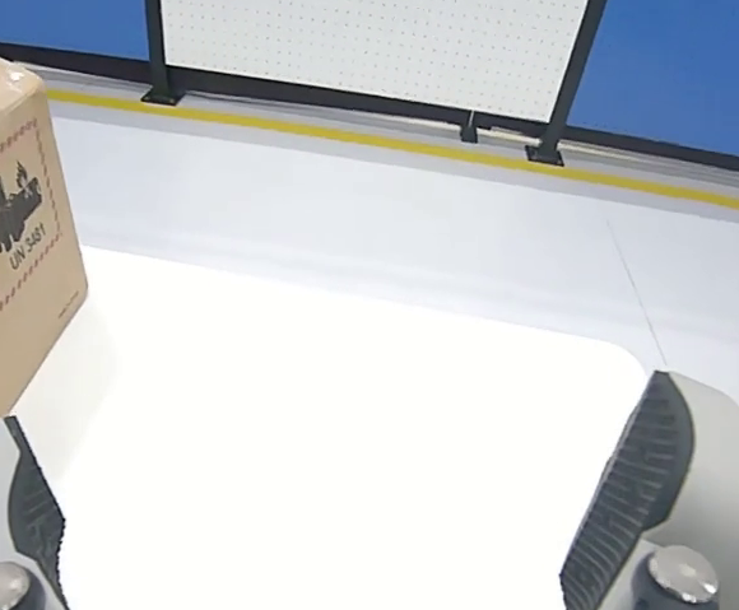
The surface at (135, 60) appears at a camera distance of 238 centimetres.
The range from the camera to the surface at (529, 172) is 217 centimetres.
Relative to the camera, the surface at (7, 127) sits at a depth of 34 centimetres.
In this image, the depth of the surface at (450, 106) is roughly 238 centimetres.
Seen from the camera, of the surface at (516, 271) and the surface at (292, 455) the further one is the surface at (516, 271).
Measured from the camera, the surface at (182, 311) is 47 centimetres away.
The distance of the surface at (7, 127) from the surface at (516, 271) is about 149 centimetres.
